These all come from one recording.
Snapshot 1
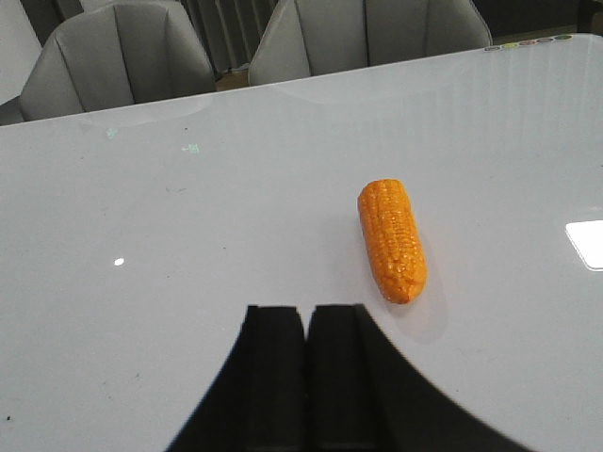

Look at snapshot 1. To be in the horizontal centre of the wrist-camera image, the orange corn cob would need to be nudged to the left.
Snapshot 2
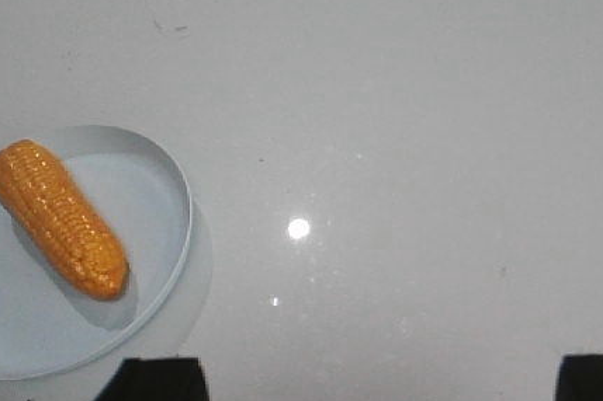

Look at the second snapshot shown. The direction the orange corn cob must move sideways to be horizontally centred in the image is right.
